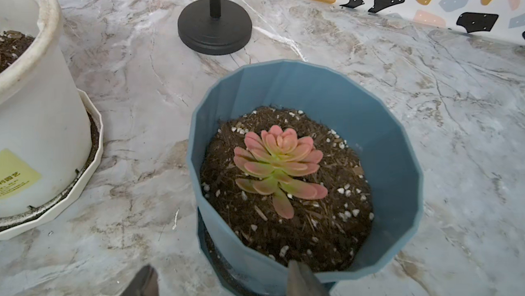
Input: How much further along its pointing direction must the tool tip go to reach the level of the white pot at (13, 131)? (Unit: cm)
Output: Roughly 9.9 centimeters
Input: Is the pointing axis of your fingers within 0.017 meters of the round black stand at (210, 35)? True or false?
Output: False
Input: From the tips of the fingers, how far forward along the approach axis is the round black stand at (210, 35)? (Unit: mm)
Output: Roughly 330 millimeters
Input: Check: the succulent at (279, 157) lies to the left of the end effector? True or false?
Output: False
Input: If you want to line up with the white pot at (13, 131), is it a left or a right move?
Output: Left
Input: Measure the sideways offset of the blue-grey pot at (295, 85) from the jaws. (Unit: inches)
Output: 2.1 inches to the right
